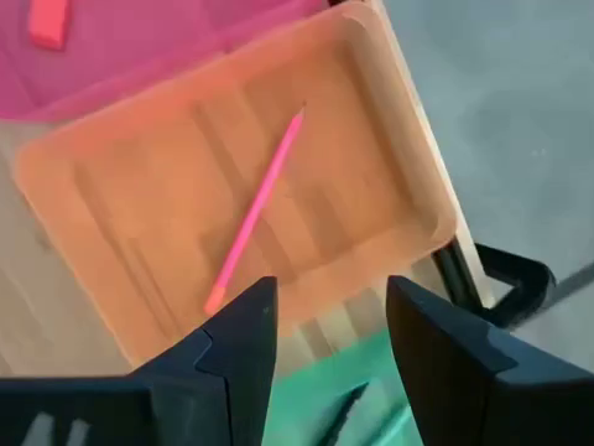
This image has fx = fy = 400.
To push the red eraser off the nearer of the photo's left and right edges, which side of it do I poke, left or right?

Right

To slide the red eraser away from the centre of the photo, which side of it should you push on, left or right?

Right

